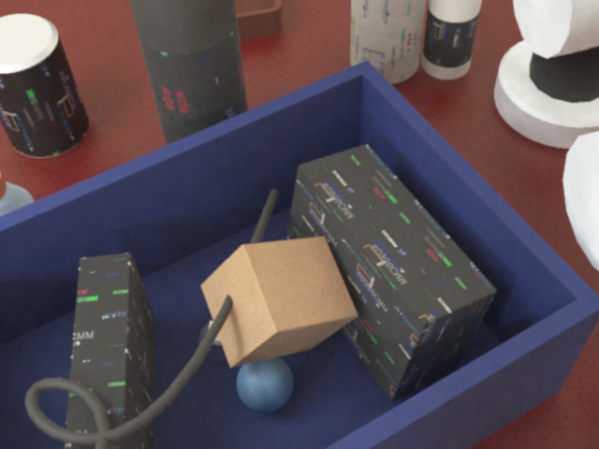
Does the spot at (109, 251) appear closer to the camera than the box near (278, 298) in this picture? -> Nope
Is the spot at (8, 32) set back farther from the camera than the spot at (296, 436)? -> Yep
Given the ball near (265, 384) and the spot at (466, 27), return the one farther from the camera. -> spot at (466, 27)
